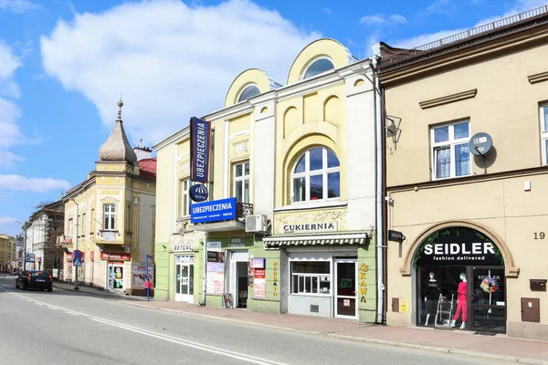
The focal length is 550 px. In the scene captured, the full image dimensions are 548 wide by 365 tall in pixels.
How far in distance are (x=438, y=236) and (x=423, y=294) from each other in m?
1.77

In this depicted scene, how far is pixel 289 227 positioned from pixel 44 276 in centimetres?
2275

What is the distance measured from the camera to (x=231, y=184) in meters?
23.2

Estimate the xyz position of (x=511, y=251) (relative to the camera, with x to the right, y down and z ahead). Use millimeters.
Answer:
(5877, 1710, 13711)

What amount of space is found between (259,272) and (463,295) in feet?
27.0

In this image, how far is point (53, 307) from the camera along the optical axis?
21016mm

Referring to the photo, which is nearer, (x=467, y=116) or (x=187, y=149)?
(x=467, y=116)

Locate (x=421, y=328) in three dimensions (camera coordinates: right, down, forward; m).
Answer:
(4.09, 4.06, 15.32)

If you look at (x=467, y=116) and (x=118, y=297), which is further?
(x=118, y=297)

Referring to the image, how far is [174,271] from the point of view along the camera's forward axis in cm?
2727

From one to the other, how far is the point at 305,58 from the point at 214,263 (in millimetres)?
9173

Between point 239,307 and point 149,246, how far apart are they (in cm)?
2261

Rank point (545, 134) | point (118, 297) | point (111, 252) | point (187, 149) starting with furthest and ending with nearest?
1. point (111, 252)
2. point (118, 297)
3. point (187, 149)
4. point (545, 134)

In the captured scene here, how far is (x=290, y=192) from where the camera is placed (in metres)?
20.4

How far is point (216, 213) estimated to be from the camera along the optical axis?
21.8 metres

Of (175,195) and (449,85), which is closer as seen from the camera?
(449,85)

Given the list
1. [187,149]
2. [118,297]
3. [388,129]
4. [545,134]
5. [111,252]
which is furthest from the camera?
[111,252]

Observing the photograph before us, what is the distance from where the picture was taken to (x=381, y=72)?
56.4ft

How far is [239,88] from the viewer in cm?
2364

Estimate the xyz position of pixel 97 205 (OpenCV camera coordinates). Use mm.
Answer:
(-13494, 1778, 42219)

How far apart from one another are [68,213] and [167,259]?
2996cm

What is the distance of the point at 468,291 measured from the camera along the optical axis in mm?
14664

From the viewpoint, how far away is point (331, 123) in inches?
749
